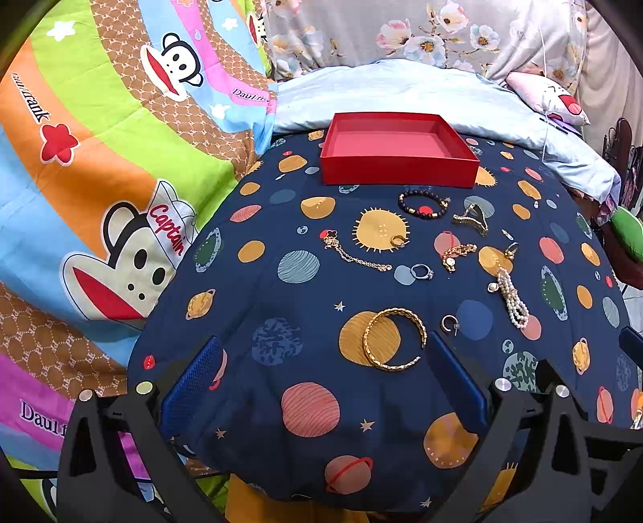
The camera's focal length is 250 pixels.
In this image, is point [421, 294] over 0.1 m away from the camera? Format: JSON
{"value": true}

